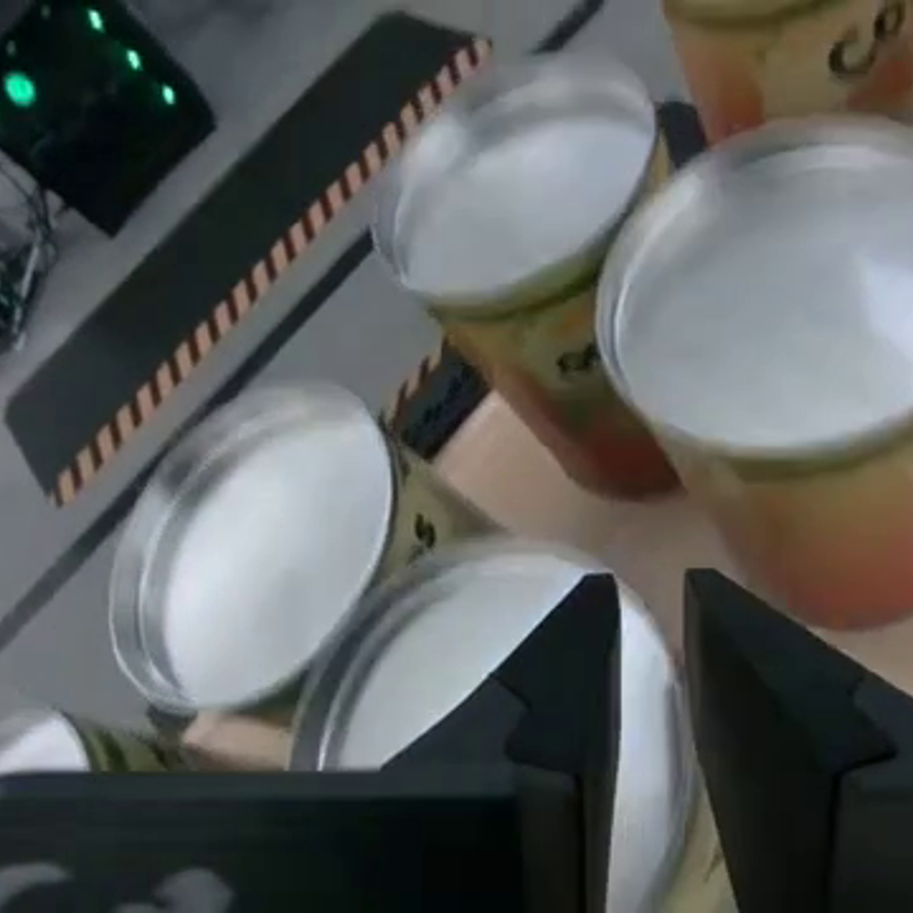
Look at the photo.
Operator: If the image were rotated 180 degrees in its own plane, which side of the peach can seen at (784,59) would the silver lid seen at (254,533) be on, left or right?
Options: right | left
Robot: right
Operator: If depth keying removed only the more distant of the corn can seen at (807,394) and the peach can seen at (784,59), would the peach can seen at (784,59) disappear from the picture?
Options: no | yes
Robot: yes
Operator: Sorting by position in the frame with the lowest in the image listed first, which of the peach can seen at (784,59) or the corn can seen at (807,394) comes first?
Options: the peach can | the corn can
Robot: the corn can
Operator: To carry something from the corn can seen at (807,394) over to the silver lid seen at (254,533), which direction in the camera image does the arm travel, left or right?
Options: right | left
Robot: left
